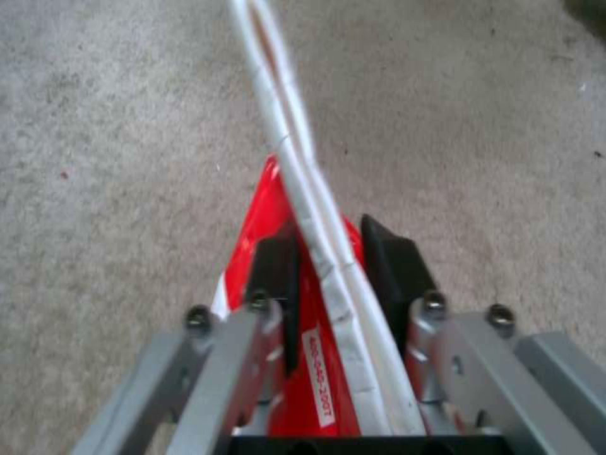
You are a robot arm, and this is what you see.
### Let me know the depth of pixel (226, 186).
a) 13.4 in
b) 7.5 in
b

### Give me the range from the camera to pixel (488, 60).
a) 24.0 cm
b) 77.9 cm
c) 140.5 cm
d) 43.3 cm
a

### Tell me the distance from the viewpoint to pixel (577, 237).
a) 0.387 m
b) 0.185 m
b

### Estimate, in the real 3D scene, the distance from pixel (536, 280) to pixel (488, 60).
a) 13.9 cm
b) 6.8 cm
a

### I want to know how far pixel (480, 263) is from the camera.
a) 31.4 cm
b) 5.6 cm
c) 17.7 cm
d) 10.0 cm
c

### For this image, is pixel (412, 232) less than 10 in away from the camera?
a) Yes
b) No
a

